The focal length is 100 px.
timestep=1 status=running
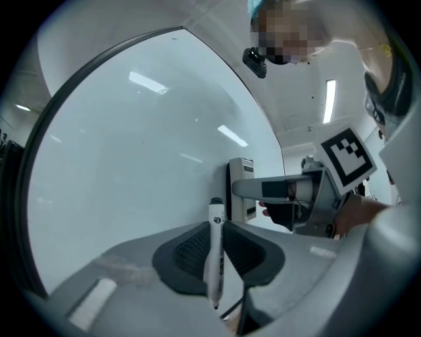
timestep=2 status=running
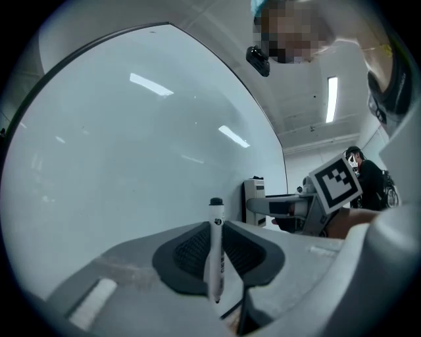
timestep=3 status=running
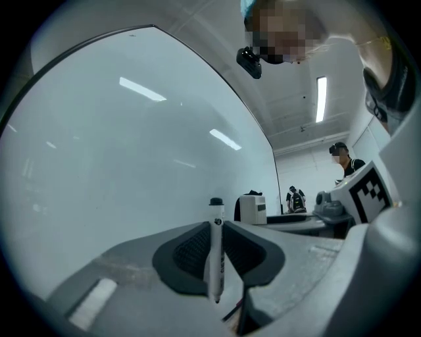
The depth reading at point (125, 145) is 4 in.
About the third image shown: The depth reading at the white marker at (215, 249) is 4 in.
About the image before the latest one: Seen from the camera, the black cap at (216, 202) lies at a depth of 4 in.
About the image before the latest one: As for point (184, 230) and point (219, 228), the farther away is point (219, 228).
